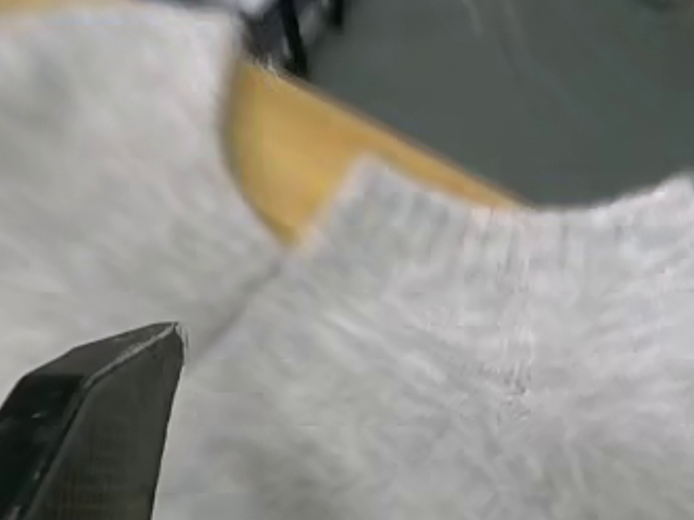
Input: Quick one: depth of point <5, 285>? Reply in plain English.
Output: The camera is separated from point <5, 285> by 18cm.
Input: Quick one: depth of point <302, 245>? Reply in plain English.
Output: The camera is separated from point <302, 245> by 17cm.
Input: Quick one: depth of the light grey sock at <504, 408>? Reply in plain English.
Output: The camera is separated from the light grey sock at <504, 408> by 15cm.
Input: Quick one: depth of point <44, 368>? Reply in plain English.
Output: The camera is separated from point <44, 368> by 8cm.
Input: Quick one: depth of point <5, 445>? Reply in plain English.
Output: The camera is separated from point <5, 445> by 7cm.
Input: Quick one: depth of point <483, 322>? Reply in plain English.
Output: The camera is separated from point <483, 322> by 16cm.
